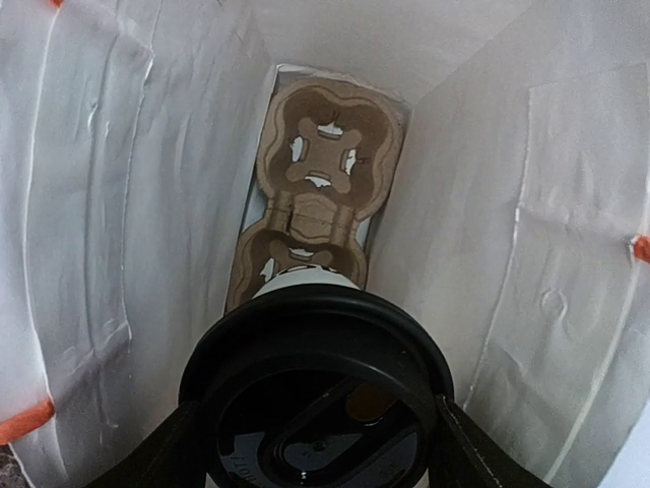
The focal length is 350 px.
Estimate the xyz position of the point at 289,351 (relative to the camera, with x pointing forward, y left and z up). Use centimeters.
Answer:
(7.8, 0.6, -2.5)

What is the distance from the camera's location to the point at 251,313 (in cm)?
9.1

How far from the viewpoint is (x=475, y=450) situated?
0.214 feet

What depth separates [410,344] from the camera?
0.095 metres

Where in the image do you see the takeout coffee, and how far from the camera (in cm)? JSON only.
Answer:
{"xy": [317, 402], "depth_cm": 8.5}

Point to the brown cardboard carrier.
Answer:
(320, 168)

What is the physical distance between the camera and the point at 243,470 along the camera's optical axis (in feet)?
0.281

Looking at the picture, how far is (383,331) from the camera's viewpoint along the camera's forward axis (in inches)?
3.64

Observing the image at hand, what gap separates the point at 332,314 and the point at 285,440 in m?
0.039

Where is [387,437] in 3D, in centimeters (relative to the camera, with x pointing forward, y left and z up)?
(8.5, -2.0, -5.3)

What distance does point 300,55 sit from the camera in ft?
0.934

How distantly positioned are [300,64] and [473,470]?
31.7 centimetres

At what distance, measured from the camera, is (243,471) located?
86mm

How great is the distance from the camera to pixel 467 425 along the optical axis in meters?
0.075

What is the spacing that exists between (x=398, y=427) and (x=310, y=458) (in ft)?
0.091

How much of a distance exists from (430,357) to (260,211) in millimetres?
231
